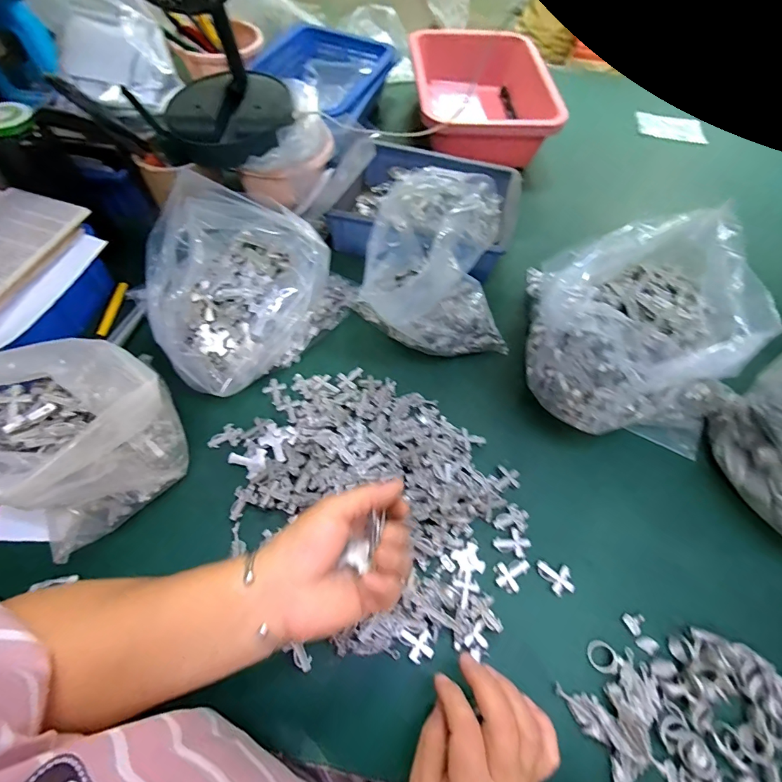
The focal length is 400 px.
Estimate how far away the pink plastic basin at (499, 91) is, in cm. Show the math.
Opposite edges: (419, 107), (567, 108)
Actual size ≈ 25.4 cm
Size in the image = sqrt((567 - 419)^2 + (108 - 107)^2) = 148 px
Distance = focal length * actual size / size in the image = 400 * 25.4 / 148 = 68.6 cm
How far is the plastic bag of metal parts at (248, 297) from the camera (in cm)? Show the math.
Opposite edges: (219, 184), (219, 397)
Actual size ≈ 23.1 cm
Size in the image = 397 - 184 = 213 px
Distance = focal length * actual size / size in the image = 400 * 23.1 / 213 = 43.4 cm
